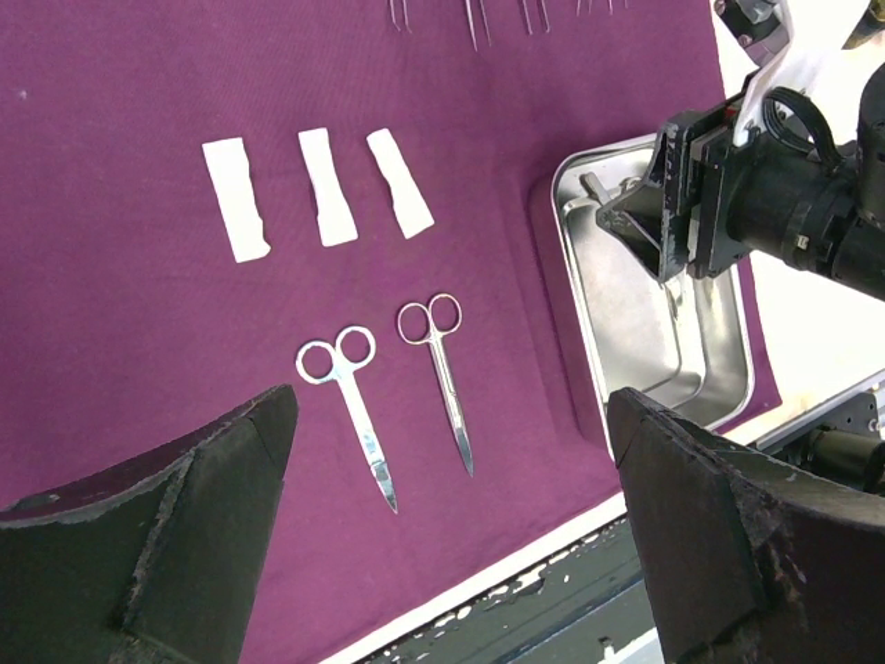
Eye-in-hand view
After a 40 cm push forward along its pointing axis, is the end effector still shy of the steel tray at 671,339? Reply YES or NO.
NO

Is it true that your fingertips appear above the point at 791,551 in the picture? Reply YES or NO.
YES.

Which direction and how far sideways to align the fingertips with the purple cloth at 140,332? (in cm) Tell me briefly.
Something like 18.1 cm left.

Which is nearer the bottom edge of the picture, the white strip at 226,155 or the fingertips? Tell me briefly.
The fingertips are closer to the bottom edge than the white strip at 226,155.

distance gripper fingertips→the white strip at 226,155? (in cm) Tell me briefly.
Approximately 24.8 cm.

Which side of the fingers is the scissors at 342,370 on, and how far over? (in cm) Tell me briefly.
Something like 7.3 cm left.

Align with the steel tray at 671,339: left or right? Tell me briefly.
Pretty sure it's right.

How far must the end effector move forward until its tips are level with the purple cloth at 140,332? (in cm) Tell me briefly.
Roughly 11.7 cm ahead of the tips.

